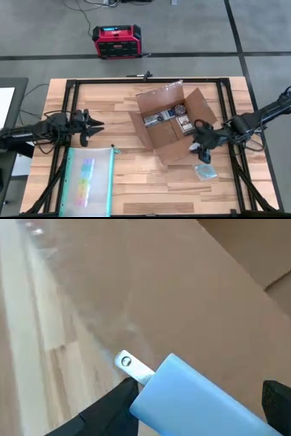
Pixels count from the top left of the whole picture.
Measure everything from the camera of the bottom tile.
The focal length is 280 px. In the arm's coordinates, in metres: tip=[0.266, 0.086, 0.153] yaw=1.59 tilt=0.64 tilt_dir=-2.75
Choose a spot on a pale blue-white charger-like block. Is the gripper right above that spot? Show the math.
Pale blue-white charger-like block: at (208, 414)
Going straight down, the gripper lands at: (206, 393)
Offset right in the image ≈ 0.004 m
Offset up in the image ≈ -0.009 m
Image right, in the arm's axes = (cos(yaw), sin(yaw)) = (cos(1.59), sin(1.59)) = (-0.019, 1.000)
Image up, in the arm's axes = (-sin(yaw), cos(yaw)) = (-1.000, -0.019)
Move = offset right · image right + offset up · image up = 0.004 · (-0.019, 1.000) + (-0.009) · (-1.000, -0.019) = (0.009, 0.004) m
Target = tip + move = (0.266, 0.086) + (0.009, 0.004) = (0.275, 0.090) m
Length of the move = √(0.009² + 0.004²) = 0.010 m
Lined up (within 0.02 m)? 0.010 < 0.02, so yes
